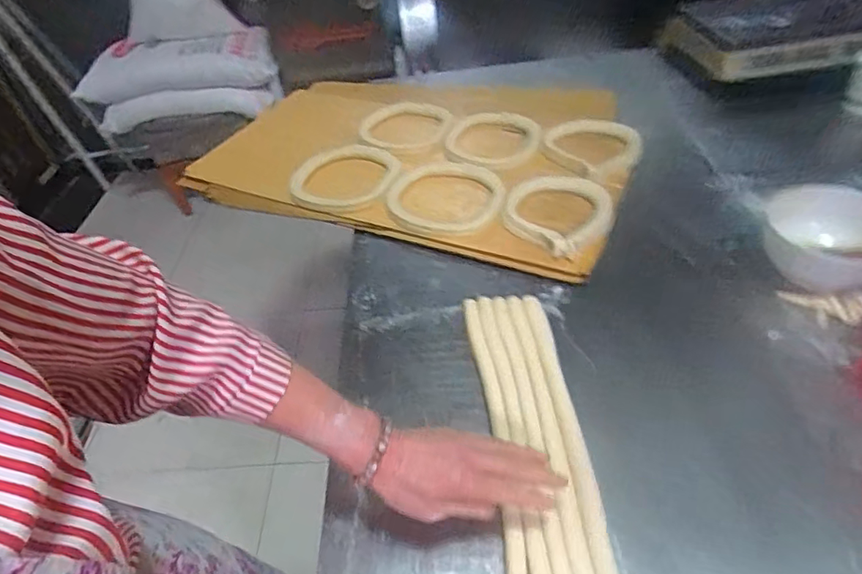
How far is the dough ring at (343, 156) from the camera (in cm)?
92.7
